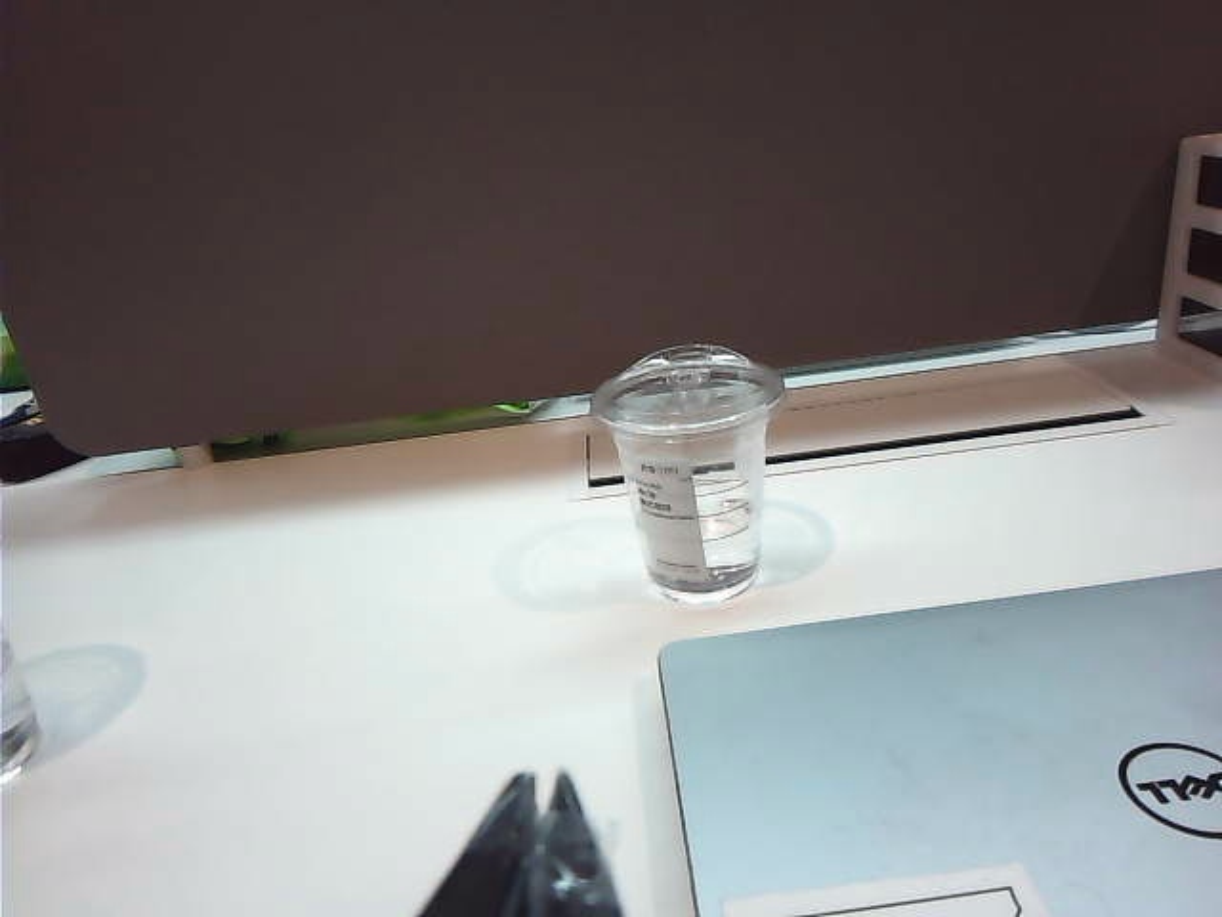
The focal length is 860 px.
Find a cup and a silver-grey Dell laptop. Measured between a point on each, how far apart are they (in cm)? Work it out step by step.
Cup: pixel (690, 409), depth ≈ 39.3 cm
Silver-grey Dell laptop: pixel (1037, 734), depth ≈ 30.3 cm
Offset across the image ≈ 16.4 cm
Depth offset = 39.3 − 30.3 = 9.0 cm
Distance = √(offset across the image² + depth offset²) = √(16.4² + 9.0²) = 18.7 cm
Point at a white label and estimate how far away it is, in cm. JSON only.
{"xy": [961, 887], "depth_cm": 25.3}
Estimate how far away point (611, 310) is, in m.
0.655
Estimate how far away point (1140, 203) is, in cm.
63.7
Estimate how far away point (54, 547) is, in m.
0.588
